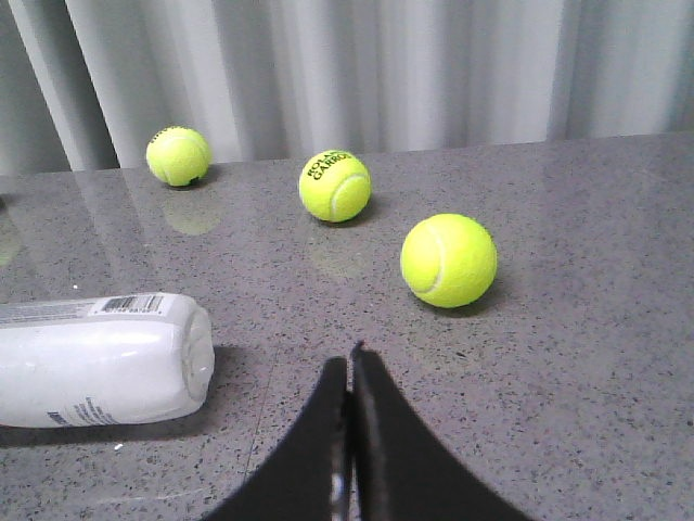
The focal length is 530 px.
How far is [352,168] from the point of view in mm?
485

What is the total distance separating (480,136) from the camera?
0.67m

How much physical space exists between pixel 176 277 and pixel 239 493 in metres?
0.41

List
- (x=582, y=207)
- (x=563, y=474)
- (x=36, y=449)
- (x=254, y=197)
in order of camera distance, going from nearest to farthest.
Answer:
(x=563, y=474) < (x=36, y=449) < (x=582, y=207) < (x=254, y=197)

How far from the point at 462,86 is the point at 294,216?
0.895 ft

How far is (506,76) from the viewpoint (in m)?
0.63

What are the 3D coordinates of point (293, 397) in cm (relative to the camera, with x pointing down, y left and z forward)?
(9.2, 3.1, 32.8)

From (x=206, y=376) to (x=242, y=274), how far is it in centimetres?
13.8

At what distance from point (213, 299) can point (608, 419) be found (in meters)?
0.28

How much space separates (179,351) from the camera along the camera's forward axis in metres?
0.29

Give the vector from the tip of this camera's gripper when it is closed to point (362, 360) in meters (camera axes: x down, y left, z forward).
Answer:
(-0.009, -0.001, -0.007)

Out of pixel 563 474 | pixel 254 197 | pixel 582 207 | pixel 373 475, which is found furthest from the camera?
pixel 254 197

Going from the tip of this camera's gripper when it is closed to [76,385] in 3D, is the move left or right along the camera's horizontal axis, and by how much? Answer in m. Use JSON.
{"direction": "left", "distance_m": 0.140}

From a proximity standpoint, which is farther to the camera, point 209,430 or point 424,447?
point 209,430

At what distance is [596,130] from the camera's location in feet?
2.17

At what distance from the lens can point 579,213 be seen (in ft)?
1.59

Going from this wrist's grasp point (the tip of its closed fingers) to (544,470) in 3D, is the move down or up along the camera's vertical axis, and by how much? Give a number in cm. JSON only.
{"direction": "down", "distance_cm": 8.1}

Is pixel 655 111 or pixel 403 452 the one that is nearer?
pixel 403 452

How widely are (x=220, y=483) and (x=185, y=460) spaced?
2.7 cm

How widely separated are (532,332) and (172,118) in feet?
1.73

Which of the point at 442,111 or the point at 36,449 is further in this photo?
the point at 442,111

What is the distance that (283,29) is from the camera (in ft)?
2.02

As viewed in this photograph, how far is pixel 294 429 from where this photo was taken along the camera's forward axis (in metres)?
0.08

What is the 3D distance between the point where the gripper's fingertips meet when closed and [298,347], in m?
0.25

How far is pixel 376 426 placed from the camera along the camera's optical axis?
0.08m

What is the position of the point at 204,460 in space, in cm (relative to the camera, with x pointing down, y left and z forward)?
(11.7, 7.7, 29.6)

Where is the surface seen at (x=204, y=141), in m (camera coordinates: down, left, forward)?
(-0.121, 0.158, 0.610)
